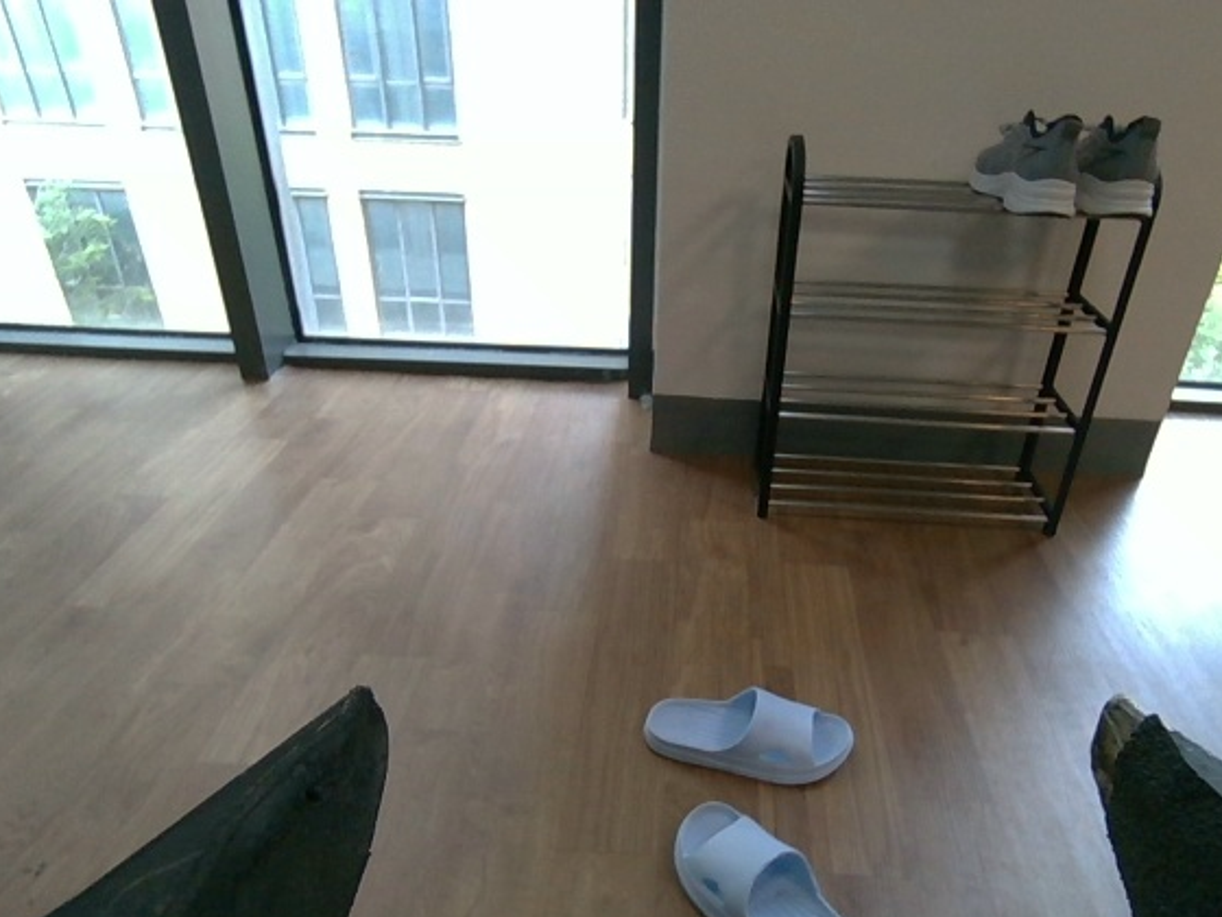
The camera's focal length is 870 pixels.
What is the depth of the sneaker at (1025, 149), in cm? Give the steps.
True span ≈ 12.6 cm
Endpoints: (1021, 213), (1028, 113)
Apparent span = √((1028 - 1021)² + (213 - 113)²) = 100 px
Distance = focal length × true span / apparent span = 870 × 12.6 / 100 = 109.6 cm
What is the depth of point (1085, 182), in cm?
103.7
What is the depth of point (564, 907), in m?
0.697
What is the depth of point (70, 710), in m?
0.889
